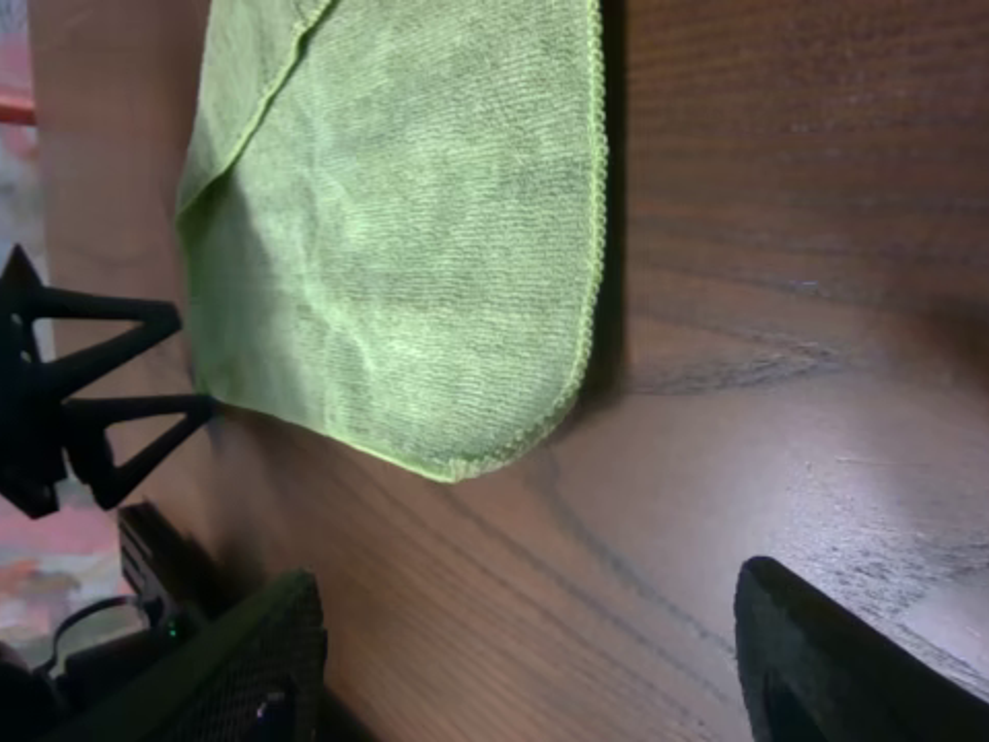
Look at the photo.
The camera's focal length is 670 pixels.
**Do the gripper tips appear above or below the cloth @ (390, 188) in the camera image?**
below

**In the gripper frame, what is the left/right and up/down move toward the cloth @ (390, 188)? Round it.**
5 centimeters to the left and 3 centimeters up

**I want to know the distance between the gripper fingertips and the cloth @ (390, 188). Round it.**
~18 centimeters

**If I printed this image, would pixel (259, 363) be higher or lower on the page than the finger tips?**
higher

